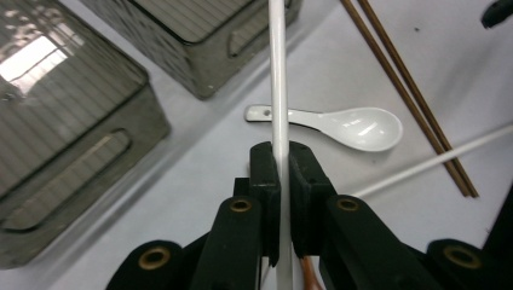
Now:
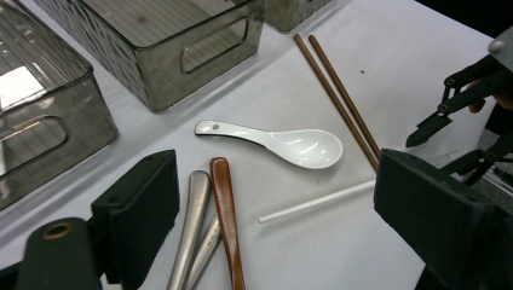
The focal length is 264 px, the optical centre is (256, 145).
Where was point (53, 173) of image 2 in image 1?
[120, 174]
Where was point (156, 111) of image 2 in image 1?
[203, 98]
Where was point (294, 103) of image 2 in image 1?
[344, 75]
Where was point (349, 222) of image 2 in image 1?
[407, 203]
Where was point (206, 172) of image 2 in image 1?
hidden
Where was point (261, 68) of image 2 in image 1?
[305, 36]
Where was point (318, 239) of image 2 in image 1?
hidden
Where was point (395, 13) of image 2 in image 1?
out of view
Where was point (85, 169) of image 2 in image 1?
[146, 166]
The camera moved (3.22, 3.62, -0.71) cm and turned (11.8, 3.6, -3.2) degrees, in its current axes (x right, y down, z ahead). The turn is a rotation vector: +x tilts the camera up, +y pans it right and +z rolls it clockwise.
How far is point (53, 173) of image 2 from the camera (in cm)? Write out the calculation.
Match in image 1: (120, 174)
Lens distortion: small
Corrected for the turn = (120, 174) rotated by (-11.8, -3.6, 3.2) degrees = (89, 224)
Shift in y = 224 - 173 = 51 px
Pixels from centre = 224 - 145 = 79 px
Depth = (focal length * move down - pixels from centre * move ahead) / shift = (264 * 3.62 - 79 * (-0.71)) / 51 = (955.68 - (-56.09)) / 51 = 1011.77 / 51 = 19.8 cm
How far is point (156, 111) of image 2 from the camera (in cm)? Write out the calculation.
Match in image 1: (203, 98)
Lens distortion: small
Corrected for the turn = (203, 98) rotated by (-11.8, -3.6, 3.2) degrees = (188, 149)
Shift in y = 149 - 111 = 38 px
Pixels from centre = 149 - 145 = 4 px
Depth = (focal length * move down - pixels from centre * move ahead) / shift = (264 * 3.62 - 4 * (-0.71)) / 38 = (955.68 - (-2.84)) / 38 = 958.52 / 38 = 25.2 cm
